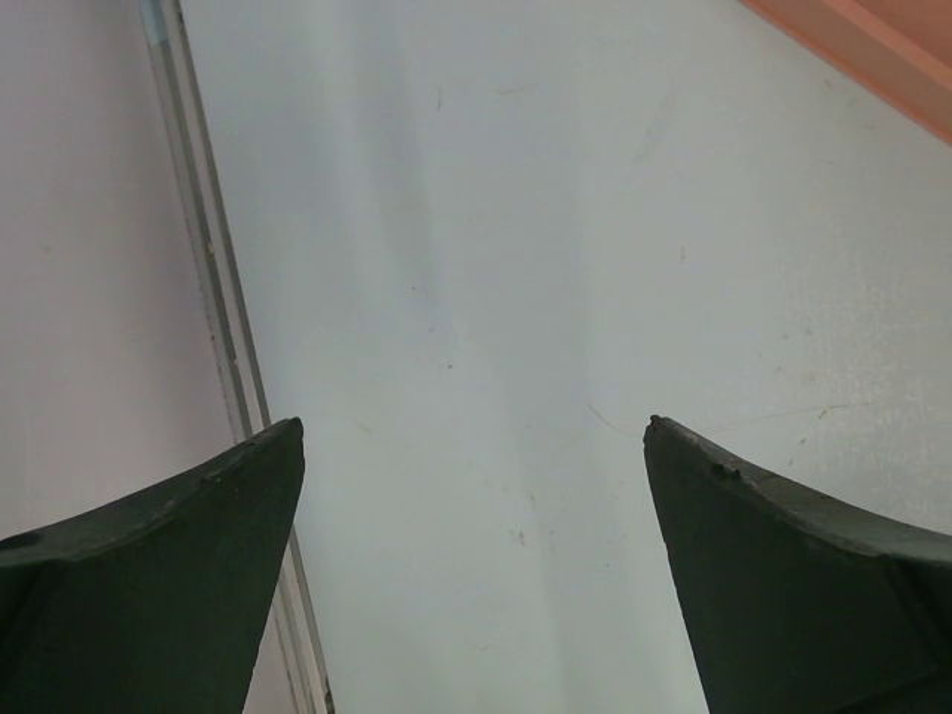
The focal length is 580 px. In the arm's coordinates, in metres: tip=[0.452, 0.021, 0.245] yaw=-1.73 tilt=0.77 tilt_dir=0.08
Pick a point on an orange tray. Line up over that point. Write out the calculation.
Orange tray: pixel (890, 45)
Where the gripper would land: (561, 340)
Offset right in the image ≈ 0.160 m
Offset up in the image ≈ 0.149 m
Image right, in the arm's axes = (cos(yaw), sin(yaw)) = (cos(-1.73), sin(-1.73)) = (-0.159, -0.987)
Image up, in the arm's axes = (-sin(yaw), cos(yaw)) = (0.987, -0.159)
Move = offset right * image right + offset up * image up = 0.160 * (-0.159, -0.987) + 0.149 * (0.987, -0.159) = (0.122, -0.182) m
New position = tip + move = (0.452, 0.021) + (0.122, -0.182) = (0.574, -0.161) m
Length of the move = sqrt(0.122^2 + (-0.182)^2) = 0.219 m
Lined up before the move (within 0.02 m)? 0.219 >= 0.02, so no
